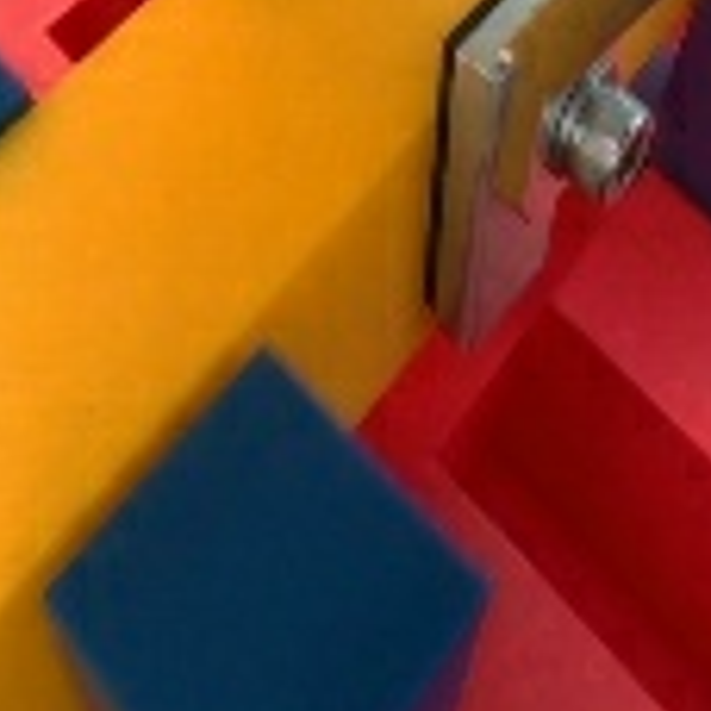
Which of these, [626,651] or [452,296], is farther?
[626,651]

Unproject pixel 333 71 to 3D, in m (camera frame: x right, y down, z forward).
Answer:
(-0.003, -0.025, 0.117)

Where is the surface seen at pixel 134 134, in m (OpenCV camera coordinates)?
(-0.025, -0.019, 0.111)

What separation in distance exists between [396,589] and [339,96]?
4.7cm

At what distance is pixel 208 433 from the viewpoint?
0.318ft

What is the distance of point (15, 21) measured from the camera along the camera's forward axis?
196 millimetres

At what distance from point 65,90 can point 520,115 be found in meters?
0.053

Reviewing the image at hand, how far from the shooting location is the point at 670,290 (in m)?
0.184

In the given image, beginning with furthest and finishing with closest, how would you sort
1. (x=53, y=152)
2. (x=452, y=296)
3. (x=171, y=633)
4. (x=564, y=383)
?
(x=564, y=383) > (x=452, y=296) > (x=53, y=152) > (x=171, y=633)

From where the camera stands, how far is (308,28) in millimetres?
120

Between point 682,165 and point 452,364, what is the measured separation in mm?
54

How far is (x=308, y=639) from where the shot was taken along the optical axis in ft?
0.292

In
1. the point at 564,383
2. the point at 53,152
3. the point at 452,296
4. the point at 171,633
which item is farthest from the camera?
the point at 564,383

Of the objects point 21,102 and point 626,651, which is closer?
point 21,102

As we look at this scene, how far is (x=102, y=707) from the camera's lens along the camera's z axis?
96mm

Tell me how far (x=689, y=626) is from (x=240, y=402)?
0.436 feet

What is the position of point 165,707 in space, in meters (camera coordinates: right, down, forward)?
(-0.017, 0.024, 0.087)

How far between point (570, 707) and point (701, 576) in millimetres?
51

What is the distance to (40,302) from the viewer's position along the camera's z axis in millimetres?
101

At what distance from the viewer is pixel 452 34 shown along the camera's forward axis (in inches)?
4.35

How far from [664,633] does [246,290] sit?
0.446ft

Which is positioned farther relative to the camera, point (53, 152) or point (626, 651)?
point (626, 651)

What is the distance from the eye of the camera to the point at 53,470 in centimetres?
9.4
